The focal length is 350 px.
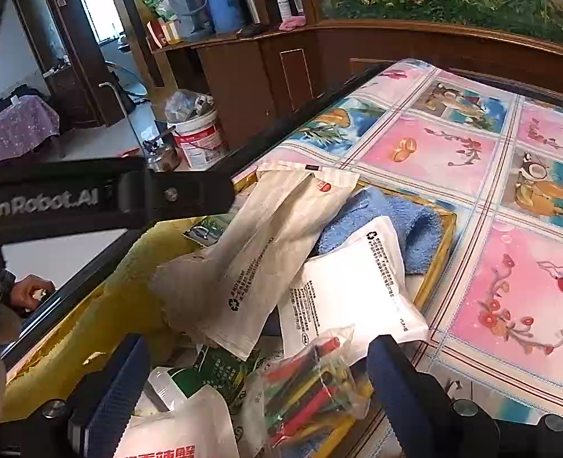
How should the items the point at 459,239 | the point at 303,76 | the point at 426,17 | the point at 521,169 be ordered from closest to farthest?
the point at 459,239, the point at 521,169, the point at 426,17, the point at 303,76

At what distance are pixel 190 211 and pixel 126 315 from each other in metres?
0.114

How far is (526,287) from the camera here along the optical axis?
20.4cm

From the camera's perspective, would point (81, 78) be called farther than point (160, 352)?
Yes

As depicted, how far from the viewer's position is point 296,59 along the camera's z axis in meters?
1.381

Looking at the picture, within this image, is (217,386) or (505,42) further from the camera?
(505,42)

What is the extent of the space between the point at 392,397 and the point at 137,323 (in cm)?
16.8

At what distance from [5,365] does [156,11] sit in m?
1.996

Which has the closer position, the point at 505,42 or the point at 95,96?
the point at 505,42

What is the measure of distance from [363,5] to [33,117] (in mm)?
3173

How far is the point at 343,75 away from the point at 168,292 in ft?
4.668

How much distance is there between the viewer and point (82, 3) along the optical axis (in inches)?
102.80

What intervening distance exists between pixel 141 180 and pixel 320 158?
30.2cm

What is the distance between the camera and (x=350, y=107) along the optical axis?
43.5cm

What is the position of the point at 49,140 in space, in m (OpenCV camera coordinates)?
(-2.501, -1.000, 3.097)

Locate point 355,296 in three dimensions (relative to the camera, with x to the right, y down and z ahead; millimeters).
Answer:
(37, 33, 168)

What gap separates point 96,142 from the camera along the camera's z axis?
303.0 cm

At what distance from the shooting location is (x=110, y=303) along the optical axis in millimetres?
199

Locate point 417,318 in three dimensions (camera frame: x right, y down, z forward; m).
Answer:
(0.065, 0.041, 0.151)

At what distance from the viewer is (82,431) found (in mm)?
62

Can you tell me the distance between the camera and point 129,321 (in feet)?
0.660

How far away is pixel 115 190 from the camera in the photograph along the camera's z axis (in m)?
0.083

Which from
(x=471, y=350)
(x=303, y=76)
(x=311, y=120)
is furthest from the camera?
(x=303, y=76)
